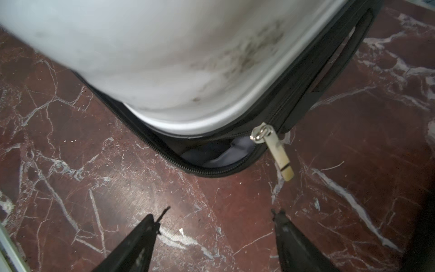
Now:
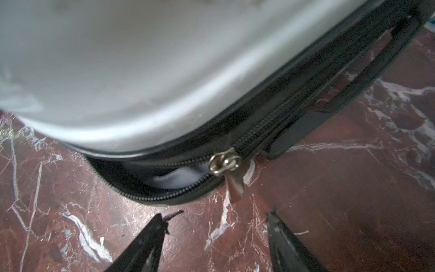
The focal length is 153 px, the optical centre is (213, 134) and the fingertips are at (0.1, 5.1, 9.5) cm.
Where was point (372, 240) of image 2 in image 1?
[387, 151]
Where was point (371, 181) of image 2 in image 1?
[375, 112]
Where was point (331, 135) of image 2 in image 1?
[338, 88]
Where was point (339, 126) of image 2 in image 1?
[343, 80]
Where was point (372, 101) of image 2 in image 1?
[359, 55]
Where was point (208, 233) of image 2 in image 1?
[271, 190]
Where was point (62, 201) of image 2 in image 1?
[128, 215]
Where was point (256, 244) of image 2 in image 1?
[310, 184]
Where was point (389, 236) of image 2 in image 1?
[396, 145]
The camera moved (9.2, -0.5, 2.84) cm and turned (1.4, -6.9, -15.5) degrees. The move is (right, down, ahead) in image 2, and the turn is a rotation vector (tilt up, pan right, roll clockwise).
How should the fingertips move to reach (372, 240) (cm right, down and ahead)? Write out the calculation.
Same point in image 1: (387, 151)
Lens distortion: small
Without the rotation = (387, 151) rotated by (-1.4, 6.9, 15.5) degrees = (423, 215)
Parallax in x = 423 − 372 = 51 px
Pixels from centre = 423 − 213 = 210 px
Depth = (focal length × move right − pixels from centre × move ahead) / parallax = (153 × 9.2 − 210 × 2.84) / 51 = (1407.6 − 596.4) / 51 = 811.2 / 51 = 15.9 cm
Right of the camera ≈ 16.6 cm
Down from the camera ≈ 10.2 cm
From the fingertips = (right, down, depth) − fingertips = (16.6, 10.2, 15.9) − (0.1, 5.1, 9.5) = (16.5, 5.1, 6.4) cm
Between the fingers? no
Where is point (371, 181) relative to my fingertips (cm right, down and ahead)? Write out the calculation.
Same point in image 1: (375, 112)
Lens distortion: small
Without the rotation = (375, 112) rotated by (-1.4, 6.9, 15.5) degrees = (419, 166)
Parallax in x = 419 − 371 = 48 px
Pixels from centre = 419 − 213 = 206 px
Depth = (focal length × move right − pixels from centre × move ahead) / parallax = (153 × 9.2 − 206 × 2.84) / 48 = (1407.6 − 585.04) / 48 = 822.56 / 48 = 17.1 cm
Right of the camera ≈ 17.7 cm
Down from the camera ≈ 4.9 cm
From the fingertips = (right, down, depth) − fingertips = (17.7, 4.9, 17.1) − (0.1, 5.1, 9.5) = (17.6, -0.2, 7.6) cm
Between the fingers? no
